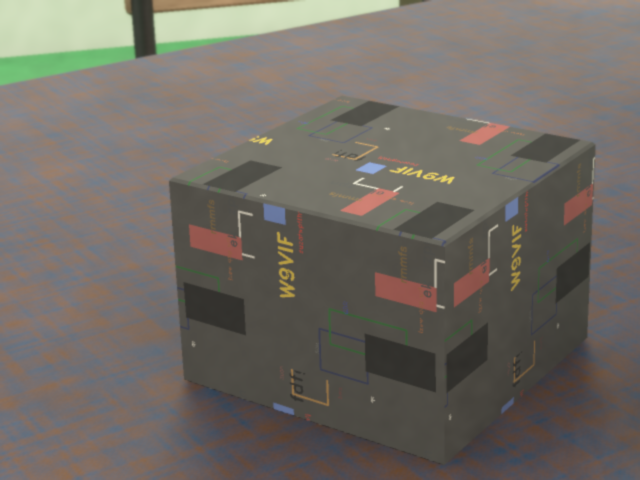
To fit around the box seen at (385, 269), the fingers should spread 12.2 cm.
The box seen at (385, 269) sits 36.9 cm from the camera.
